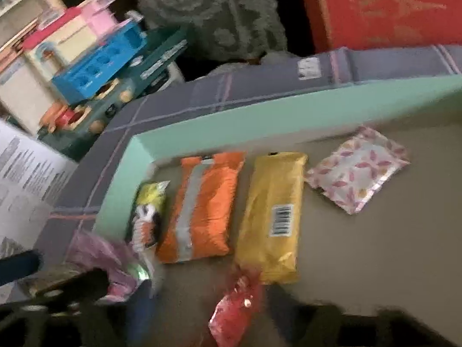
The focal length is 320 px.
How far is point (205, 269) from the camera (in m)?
0.266
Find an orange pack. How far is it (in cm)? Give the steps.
Pixel: (203, 207)
Edge pixels: (173, 202), (231, 212)
Size in pixels = √((231 − 173)² + (212 − 202)²) = 59 px
Real size ≈ 5.6 cm
Depth = focal length × real size ÷ size in pixels = 320 × 5.6 ÷ 59 = 30.4 cm
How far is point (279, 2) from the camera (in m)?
0.660
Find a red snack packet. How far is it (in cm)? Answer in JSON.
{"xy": [231, 320], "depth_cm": 20.6}
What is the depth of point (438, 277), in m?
0.177
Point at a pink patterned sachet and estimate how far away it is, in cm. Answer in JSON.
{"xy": [357, 170], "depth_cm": 24.4}
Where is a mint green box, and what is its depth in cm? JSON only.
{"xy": [325, 99], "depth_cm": 25.8}
